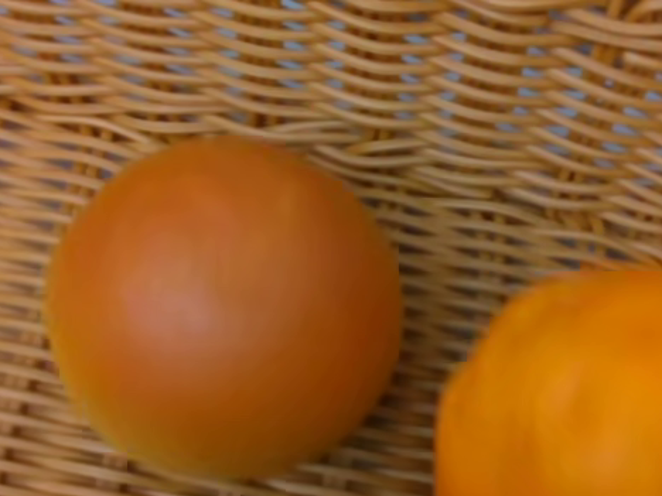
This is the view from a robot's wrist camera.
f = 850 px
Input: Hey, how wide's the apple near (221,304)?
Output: 7.1cm.
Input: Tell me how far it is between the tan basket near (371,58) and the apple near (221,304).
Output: 7.2cm.
